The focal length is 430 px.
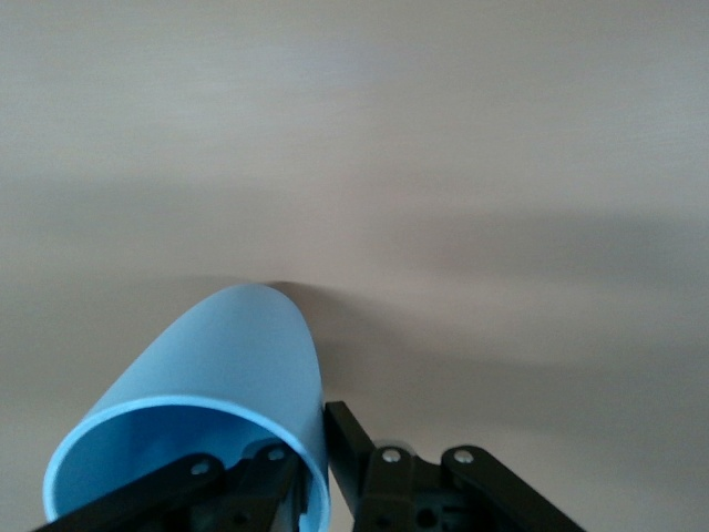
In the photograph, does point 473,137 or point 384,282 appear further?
point 384,282

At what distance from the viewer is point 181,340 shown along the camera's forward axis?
0.132 meters

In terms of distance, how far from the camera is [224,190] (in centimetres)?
21.2

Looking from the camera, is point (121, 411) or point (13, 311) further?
point (13, 311)

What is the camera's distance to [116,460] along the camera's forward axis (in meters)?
0.135

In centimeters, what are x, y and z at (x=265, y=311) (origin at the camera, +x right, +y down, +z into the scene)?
(-3.6, 1.7, 16.7)

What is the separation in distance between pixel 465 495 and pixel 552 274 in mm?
130

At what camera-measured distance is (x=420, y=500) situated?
0.332ft

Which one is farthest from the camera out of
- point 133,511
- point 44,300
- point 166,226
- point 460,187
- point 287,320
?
point 44,300

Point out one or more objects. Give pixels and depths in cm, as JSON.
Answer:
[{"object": "cup", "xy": [211, 398], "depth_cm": 10.4}]

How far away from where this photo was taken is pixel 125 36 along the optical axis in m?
0.200

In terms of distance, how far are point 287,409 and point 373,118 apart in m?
0.134

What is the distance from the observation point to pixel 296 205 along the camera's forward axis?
0.684ft

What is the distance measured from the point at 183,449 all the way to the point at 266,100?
0.499 ft

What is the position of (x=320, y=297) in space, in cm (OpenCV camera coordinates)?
(-1.9, 1.5, 21.8)

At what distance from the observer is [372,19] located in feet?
0.604

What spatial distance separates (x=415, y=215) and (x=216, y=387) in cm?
12.5

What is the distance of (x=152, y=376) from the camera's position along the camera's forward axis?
0.370 feet
